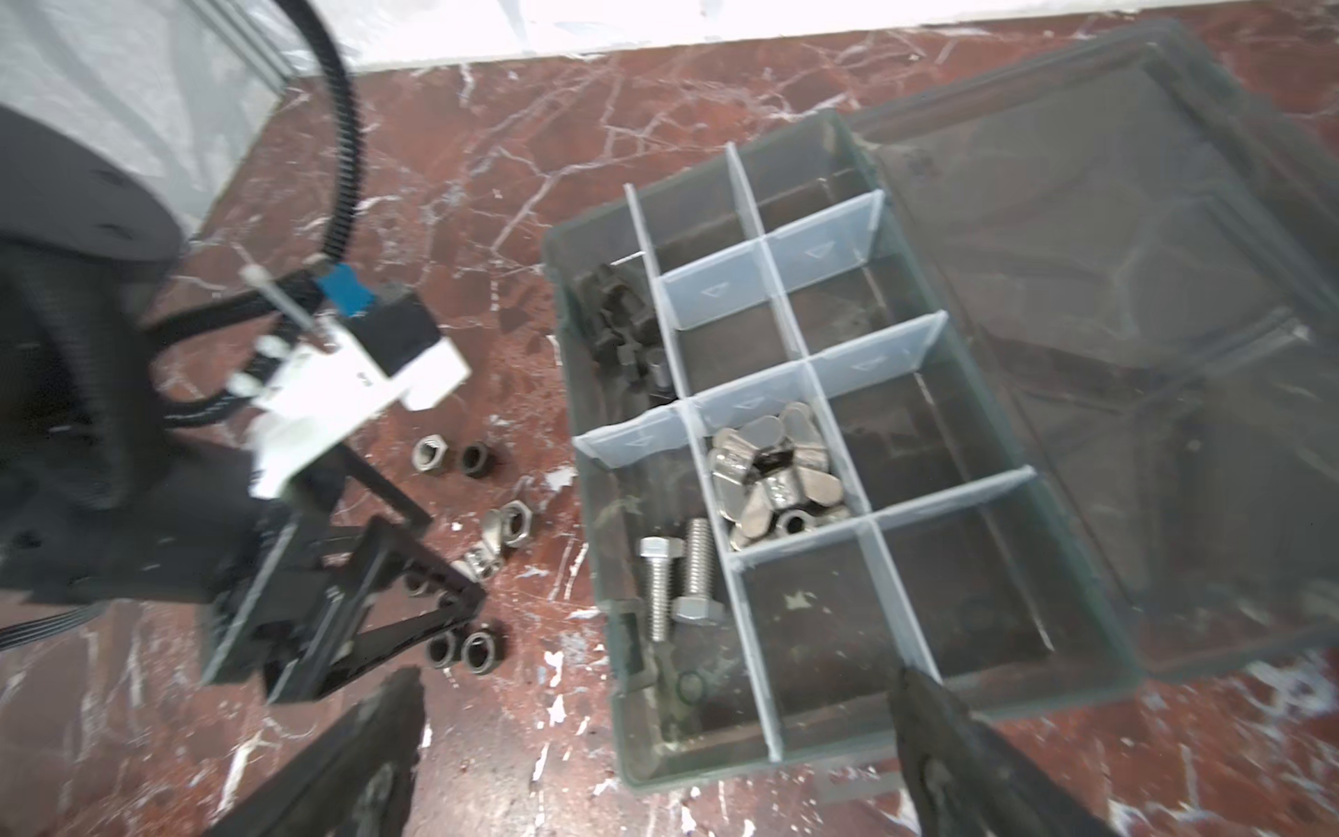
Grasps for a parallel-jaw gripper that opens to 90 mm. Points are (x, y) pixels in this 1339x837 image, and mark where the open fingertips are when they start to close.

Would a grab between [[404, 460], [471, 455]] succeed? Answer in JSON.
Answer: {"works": false, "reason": "blocked"}

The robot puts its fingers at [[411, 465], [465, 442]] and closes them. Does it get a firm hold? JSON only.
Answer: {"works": true}

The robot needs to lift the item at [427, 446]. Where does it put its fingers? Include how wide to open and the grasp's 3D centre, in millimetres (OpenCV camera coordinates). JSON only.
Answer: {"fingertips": [[422, 489], [453, 427]], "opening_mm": 45, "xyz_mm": [-152, 24, 335]}

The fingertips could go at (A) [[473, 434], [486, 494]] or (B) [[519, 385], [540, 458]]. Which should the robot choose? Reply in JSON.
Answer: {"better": "A", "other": "misses"}

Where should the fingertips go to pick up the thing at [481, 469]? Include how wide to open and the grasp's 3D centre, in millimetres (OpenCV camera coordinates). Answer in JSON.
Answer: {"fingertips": [[465, 494], [496, 432]], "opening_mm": 44, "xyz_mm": [-117, 27, 324]}

